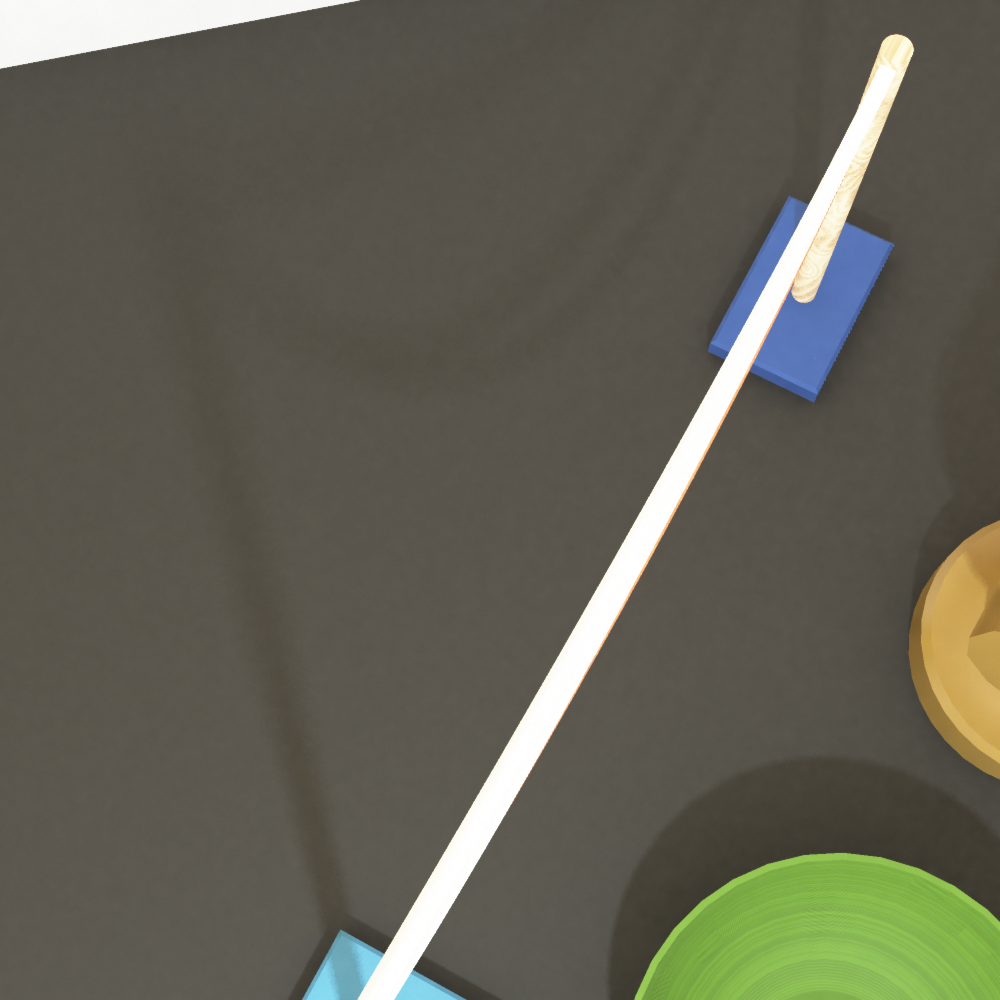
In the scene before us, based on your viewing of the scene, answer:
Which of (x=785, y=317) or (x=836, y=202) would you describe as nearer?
(x=836, y=202)

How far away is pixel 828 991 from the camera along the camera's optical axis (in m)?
0.796

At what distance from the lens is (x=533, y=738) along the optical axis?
561 millimetres

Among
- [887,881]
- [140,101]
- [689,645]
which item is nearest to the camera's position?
[887,881]

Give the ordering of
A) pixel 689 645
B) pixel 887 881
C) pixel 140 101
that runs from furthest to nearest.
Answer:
pixel 140 101 > pixel 689 645 > pixel 887 881

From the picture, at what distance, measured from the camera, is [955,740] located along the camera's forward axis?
2.690ft

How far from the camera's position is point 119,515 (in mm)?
874

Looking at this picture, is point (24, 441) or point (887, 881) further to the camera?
point (24, 441)

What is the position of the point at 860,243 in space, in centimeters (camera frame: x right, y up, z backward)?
(19.0, 13.5, -90.2)

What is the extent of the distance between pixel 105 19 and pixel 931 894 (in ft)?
2.046

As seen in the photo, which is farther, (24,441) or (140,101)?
(140,101)

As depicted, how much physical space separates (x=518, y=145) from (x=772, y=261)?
0.509ft

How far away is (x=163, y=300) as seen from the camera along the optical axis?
2.988ft

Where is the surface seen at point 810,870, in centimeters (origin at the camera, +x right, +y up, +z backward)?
(14.0, -16.7, -77.2)

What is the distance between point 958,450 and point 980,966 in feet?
0.857

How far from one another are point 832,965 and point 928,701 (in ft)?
0.439

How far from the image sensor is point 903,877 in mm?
767

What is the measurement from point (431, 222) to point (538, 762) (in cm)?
29.8

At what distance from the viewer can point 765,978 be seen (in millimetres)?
796

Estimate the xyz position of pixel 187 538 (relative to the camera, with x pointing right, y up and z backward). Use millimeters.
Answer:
(-159, -20, -870)

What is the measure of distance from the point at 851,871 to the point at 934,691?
0.099 metres

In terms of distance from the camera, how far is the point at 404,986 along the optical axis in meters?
0.788

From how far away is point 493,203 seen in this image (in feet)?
3.041
